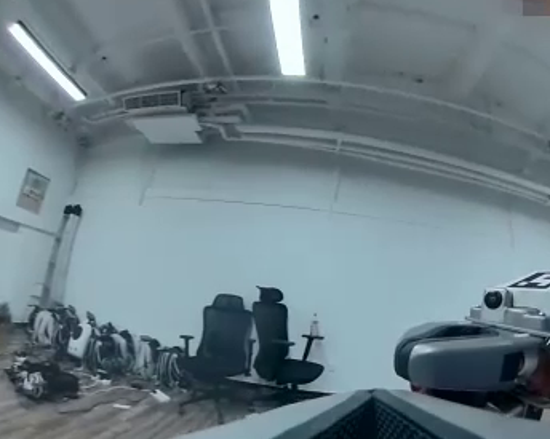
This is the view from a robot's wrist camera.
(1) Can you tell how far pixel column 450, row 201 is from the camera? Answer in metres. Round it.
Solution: 2.50 m
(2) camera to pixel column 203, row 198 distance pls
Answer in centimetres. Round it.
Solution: 325 cm
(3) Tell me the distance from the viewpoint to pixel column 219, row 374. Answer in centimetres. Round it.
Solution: 175 cm
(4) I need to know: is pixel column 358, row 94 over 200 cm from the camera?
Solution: yep
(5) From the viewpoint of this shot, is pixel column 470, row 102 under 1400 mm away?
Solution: nope
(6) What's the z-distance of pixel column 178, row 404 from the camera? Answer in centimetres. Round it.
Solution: 183 cm
